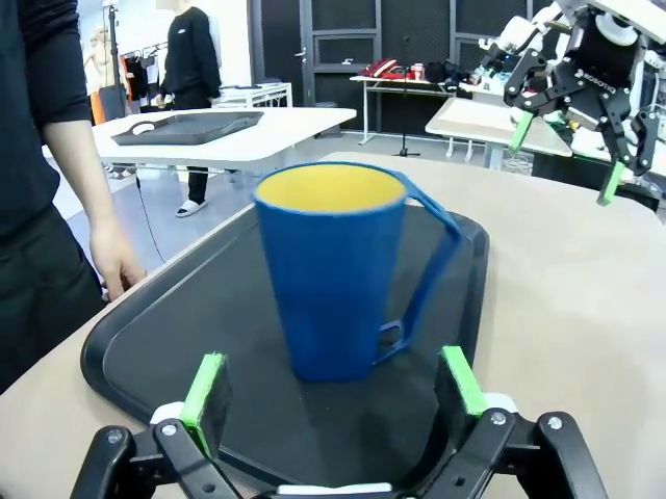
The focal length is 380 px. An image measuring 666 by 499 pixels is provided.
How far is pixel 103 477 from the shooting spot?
2.67 inches

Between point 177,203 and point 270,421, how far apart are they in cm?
288.3

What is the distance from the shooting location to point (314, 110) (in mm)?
1158

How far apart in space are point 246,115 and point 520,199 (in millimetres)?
786

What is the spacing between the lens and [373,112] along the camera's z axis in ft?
14.275

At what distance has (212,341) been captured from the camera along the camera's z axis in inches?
10.17

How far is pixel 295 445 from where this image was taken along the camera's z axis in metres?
0.187

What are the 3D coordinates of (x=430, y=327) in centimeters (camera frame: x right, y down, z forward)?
(7.3, 5.3, 26.8)

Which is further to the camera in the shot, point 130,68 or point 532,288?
point 130,68

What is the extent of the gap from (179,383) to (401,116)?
14.656 feet

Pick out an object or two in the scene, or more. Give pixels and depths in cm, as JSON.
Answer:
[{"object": "mug", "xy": [334, 272], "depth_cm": 17.1}]

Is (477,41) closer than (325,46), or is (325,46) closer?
(477,41)

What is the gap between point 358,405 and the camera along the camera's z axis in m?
0.211

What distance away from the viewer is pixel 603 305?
0.279 metres

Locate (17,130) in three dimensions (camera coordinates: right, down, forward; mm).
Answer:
(-301, -121, 254)

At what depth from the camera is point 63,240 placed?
34.4 centimetres

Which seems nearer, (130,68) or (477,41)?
(477,41)

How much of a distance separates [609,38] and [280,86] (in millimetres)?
3932
